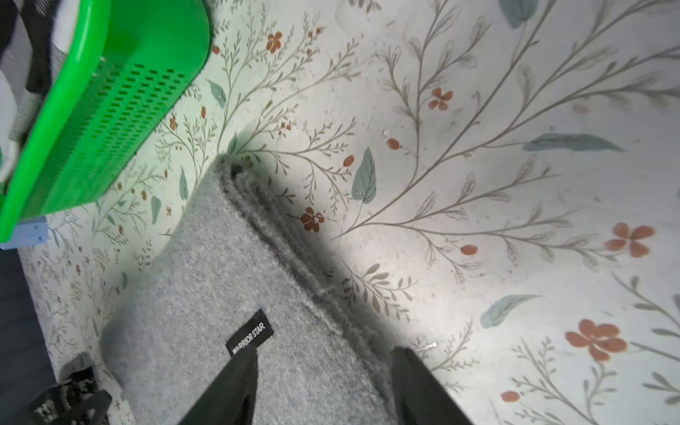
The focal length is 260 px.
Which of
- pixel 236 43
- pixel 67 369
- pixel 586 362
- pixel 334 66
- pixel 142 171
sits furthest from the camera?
pixel 67 369

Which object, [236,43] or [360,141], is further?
[236,43]

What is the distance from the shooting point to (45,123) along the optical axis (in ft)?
0.542

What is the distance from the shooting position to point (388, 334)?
7.01 inches

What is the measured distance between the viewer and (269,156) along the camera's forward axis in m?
0.211

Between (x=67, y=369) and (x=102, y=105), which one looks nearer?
(x=102, y=105)

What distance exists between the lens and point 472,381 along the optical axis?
6.21 inches

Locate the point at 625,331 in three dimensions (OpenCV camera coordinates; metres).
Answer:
(0.132, 0.052, 0.126)

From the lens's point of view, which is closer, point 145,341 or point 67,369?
point 145,341

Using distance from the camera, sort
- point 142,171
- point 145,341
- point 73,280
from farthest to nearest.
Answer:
point 73,280, point 142,171, point 145,341

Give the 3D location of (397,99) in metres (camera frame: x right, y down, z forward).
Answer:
(0.035, -0.065, 0.162)

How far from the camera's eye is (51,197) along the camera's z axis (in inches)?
9.96

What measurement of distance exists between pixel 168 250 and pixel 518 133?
0.255 m

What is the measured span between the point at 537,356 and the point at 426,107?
14.0 cm

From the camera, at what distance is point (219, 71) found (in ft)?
0.741

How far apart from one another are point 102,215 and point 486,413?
0.476 m

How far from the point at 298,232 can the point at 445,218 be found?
10.8 centimetres

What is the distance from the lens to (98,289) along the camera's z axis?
1.259 feet

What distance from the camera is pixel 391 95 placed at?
0.537 feet

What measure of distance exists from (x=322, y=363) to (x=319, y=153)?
5.07 inches

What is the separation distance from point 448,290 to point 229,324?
0.151 meters

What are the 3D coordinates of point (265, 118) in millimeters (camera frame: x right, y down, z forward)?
(-61, -71, 209)

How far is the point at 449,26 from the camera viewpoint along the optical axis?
147mm
